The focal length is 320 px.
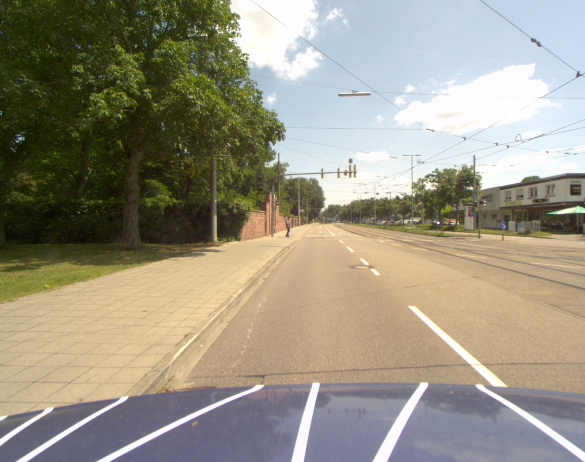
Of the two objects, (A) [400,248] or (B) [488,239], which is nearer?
(A) [400,248]

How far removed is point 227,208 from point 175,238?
321 centimetres

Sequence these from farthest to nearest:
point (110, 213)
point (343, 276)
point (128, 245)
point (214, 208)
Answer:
1. point (110, 213)
2. point (214, 208)
3. point (128, 245)
4. point (343, 276)

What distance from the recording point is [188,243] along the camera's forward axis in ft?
58.8

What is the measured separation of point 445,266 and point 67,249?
16.3m

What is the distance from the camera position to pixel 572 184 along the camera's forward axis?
34.3 metres

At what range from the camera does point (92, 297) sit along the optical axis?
262 inches

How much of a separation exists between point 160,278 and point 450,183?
51.6m

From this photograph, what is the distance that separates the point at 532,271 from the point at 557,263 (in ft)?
7.72

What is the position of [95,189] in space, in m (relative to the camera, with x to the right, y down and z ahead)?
(-19.85, -4.31, 34.10)

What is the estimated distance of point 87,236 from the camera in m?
17.9

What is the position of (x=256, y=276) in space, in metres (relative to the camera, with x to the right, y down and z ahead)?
(-0.97, 1.26, 9.18)

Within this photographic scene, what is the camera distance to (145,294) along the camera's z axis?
6.85 m

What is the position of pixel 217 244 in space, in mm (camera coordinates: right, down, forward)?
(-3940, 725, 17618)

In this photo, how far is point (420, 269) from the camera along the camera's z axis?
9.31 meters

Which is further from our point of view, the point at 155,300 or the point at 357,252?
the point at 357,252

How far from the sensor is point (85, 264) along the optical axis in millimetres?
10663

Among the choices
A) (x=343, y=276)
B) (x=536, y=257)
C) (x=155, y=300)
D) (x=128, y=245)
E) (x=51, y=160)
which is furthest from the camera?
(x=51, y=160)

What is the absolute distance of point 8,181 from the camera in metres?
14.3

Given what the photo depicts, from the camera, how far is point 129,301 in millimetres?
6364

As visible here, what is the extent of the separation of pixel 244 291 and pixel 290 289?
1.13m

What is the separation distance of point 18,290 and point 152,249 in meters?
7.96

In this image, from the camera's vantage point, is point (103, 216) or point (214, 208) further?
point (103, 216)
